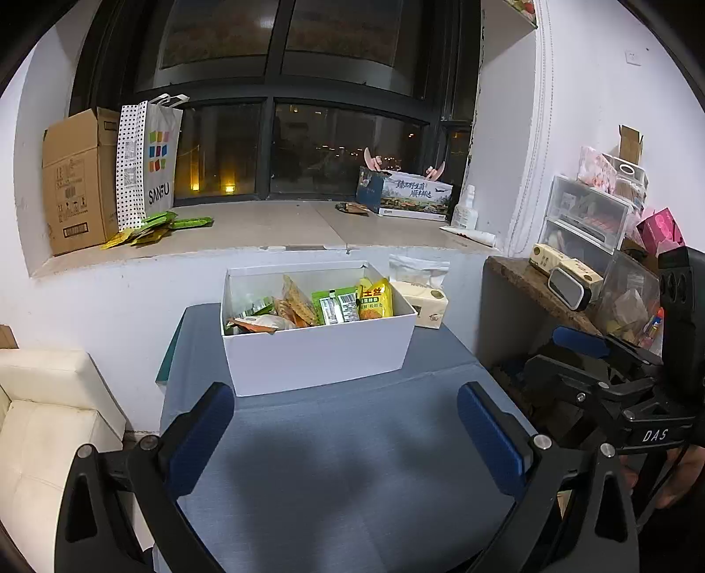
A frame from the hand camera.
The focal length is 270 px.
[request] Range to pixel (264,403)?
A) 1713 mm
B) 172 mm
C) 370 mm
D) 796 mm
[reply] C) 370 mm
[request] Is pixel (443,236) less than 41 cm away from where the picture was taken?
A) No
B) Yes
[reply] A) No
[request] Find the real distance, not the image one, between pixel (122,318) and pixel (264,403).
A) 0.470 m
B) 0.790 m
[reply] A) 0.470 m
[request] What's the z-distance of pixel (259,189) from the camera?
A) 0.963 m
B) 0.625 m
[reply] A) 0.963 m
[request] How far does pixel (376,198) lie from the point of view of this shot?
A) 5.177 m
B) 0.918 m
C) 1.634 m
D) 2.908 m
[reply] B) 0.918 m
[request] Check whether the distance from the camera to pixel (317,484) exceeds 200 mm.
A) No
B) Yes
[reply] B) Yes
